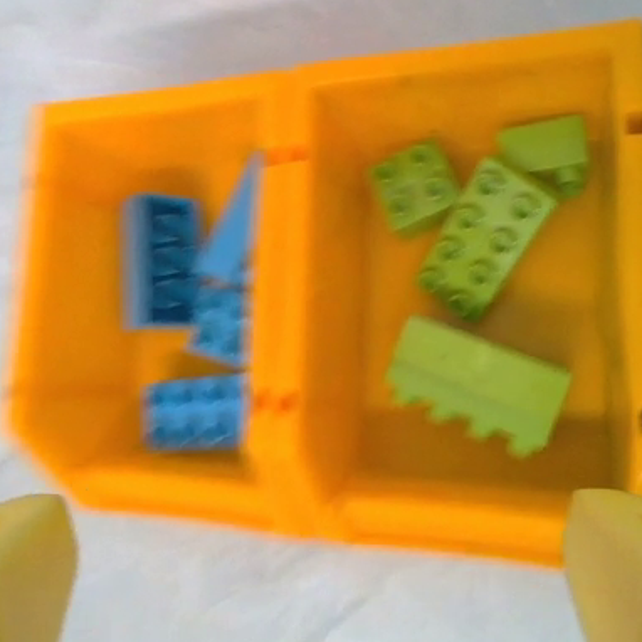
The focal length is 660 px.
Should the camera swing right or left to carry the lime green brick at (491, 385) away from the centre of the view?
left
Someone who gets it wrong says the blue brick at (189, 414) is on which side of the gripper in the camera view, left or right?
right
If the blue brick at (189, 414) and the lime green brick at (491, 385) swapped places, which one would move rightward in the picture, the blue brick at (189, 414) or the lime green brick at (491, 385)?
the blue brick
